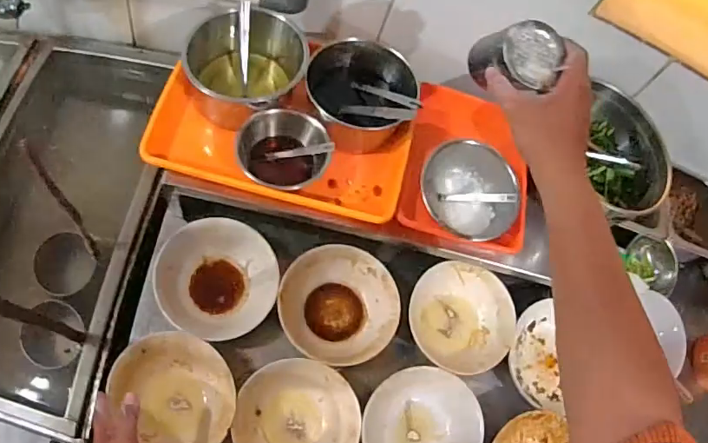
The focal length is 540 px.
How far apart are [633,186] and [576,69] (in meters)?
0.336

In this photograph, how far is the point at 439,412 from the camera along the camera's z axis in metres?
0.668

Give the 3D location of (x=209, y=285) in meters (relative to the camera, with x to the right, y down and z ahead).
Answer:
(-0.190, 0.082, 0.685)

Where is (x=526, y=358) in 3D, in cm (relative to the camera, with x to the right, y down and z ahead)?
(25.6, 19.7, 74.3)

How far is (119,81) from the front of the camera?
1014mm

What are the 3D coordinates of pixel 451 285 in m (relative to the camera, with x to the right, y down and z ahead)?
(0.140, 0.091, 0.753)

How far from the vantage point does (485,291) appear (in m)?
0.751

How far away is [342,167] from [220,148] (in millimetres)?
167

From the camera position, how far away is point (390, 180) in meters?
0.672

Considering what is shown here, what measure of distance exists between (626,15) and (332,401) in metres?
0.676

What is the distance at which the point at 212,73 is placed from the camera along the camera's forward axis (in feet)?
2.321

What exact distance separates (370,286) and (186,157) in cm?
29.9

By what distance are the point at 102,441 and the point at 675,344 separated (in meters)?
0.859

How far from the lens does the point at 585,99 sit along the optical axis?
1.532ft

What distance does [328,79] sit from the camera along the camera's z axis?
774 millimetres

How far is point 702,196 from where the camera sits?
2.968 feet

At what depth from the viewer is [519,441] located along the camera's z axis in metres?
0.691
